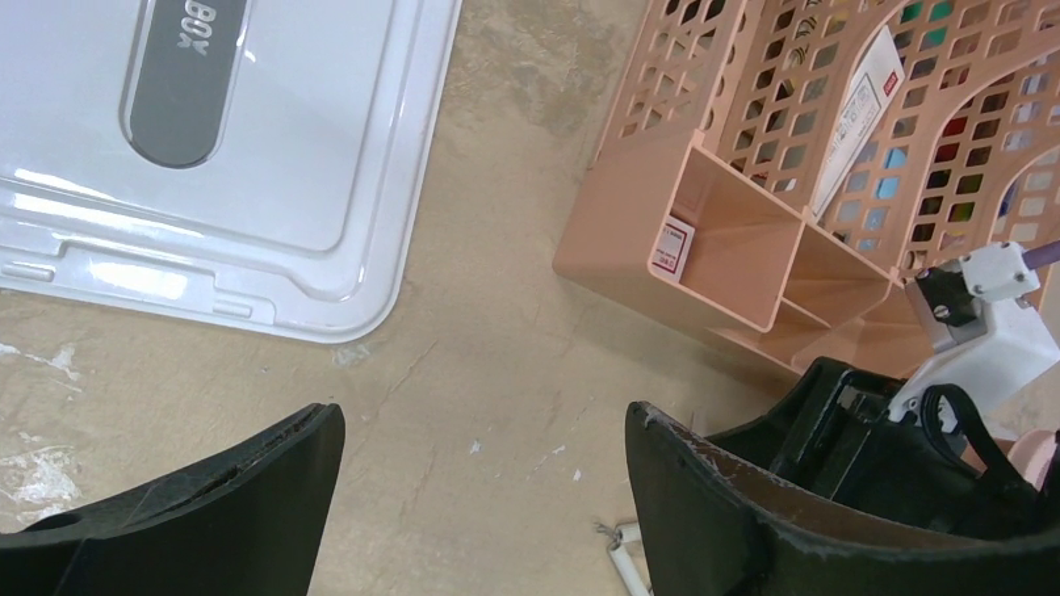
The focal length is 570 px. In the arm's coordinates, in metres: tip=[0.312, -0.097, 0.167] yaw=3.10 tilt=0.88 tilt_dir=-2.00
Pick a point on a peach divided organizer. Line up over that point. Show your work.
Peach divided organizer: at (942, 204)
Spot straight below the gripper: (367, 359)
Offset right in the picture ≈ 0.376 m
Offset up in the picture ≈ 0.100 m
Picture right, in the arm's axes = (cos(yaw), sin(yaw)) = (cos(3.10), sin(3.10)) = (-0.999, 0.042)
Picture up, in the arm's axes = (-sin(yaw), cos(yaw)) = (-0.042, -0.999)
Move = offset right * picture right + offset up * picture up = 0.376 * (-0.999, 0.042) + 0.100 * (-0.042, -0.999) = (-0.380, -0.084) m
New position = tip + move = (0.312, -0.097) + (-0.380, -0.084) = (-0.068, -0.181) m
Distance to move = sqrt((-0.380)^2 + (-0.084)^2) = 0.389 m
Already lined up (within 0.02 m)? 0.389 >= 0.02, so no
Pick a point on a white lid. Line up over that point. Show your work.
White lid: at (254, 239)
Spot straight below the gripper: (367, 359)
Offset right in the picture ≈ -0.053 m
Offset up in the picture ≈ 0.057 m
Picture right, in the arm's axes = (cos(yaw), sin(yaw)) = (cos(3.10), sin(3.10)) = (-0.999, 0.042)
Picture up, in the arm's axes = (-sin(yaw), cos(yaw)) = (-0.042, -0.999)
Move = offset right * picture right + offset up * picture up = -0.053 * (-0.999, 0.042) + 0.057 * (-0.042, -0.999) = (0.051, -0.059) m
New position = tip + move = (0.312, -0.097) + (0.051, -0.059) = (0.363, -0.156) m
Distance to move = sqrt(0.051^2 + (-0.059)^2) = 0.078 m
Already lined up (within 0.02 m)? 0.078 >= 0.02, so no
